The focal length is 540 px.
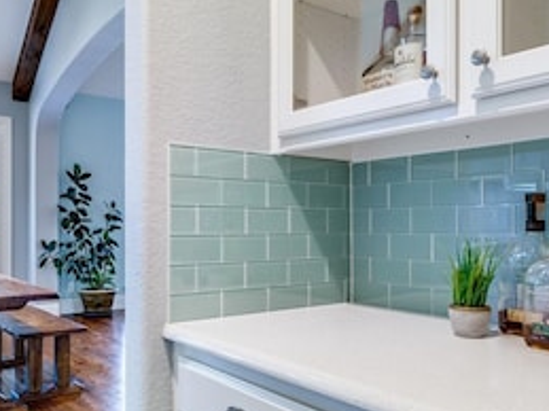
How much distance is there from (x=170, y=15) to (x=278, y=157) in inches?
17.5

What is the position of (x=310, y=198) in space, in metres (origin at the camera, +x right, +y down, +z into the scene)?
(0.10, -0.02, 1.52)

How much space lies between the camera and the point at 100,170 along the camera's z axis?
6.76 metres

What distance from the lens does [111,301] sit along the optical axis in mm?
6409

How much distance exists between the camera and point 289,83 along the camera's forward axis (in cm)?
140

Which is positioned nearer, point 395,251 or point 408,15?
point 408,15

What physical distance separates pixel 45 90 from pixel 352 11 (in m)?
4.83

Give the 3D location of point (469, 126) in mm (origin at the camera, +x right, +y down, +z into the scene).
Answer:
(428, -171, 1184)

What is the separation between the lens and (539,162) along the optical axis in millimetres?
1166

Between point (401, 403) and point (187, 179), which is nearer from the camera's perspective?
point (401, 403)

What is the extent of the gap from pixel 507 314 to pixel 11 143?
606 centimetres

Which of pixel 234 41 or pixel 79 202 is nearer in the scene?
pixel 234 41

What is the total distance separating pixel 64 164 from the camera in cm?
649

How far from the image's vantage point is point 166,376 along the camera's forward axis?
1221 millimetres

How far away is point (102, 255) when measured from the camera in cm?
648

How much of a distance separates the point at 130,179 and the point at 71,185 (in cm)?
563

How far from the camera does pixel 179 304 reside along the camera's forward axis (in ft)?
4.11

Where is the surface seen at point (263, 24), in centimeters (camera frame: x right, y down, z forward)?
(-3, -47, 142)

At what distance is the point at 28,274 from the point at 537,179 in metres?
6.01

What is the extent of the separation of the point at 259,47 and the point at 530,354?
96cm

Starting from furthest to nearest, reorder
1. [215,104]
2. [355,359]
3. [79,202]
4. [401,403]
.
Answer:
[79,202] > [215,104] > [355,359] > [401,403]

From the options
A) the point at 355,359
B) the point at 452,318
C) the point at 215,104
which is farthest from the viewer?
the point at 215,104

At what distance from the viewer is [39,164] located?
19.7ft
